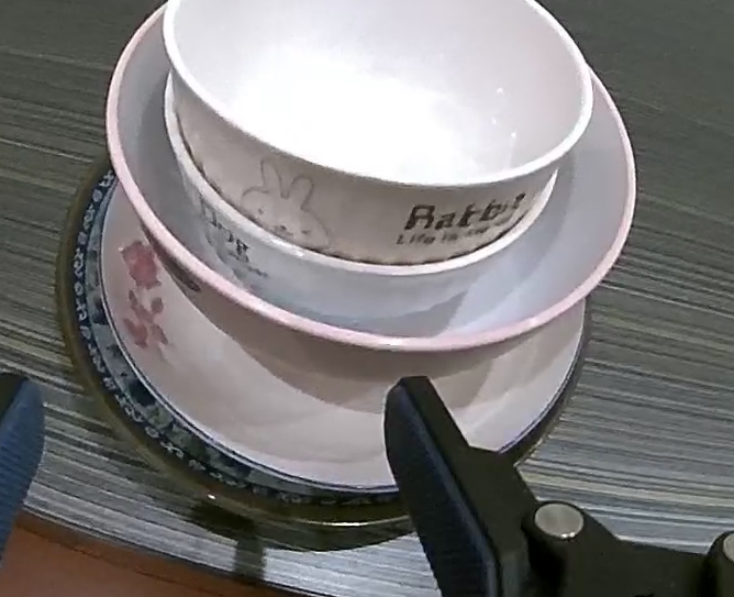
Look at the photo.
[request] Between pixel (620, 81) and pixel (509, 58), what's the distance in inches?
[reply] 8.6
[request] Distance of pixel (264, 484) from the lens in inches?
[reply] 7.6
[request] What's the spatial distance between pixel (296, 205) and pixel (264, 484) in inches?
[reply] 3.5
